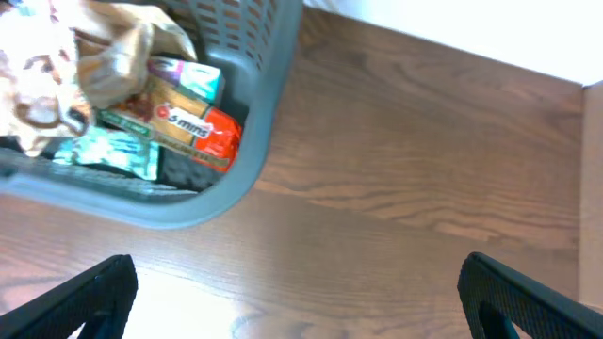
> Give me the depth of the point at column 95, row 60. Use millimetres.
361
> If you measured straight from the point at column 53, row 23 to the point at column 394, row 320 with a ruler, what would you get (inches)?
23.9
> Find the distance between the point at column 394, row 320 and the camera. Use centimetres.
48.1
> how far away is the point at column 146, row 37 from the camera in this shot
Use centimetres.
37.7
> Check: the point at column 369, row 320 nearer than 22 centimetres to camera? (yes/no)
no
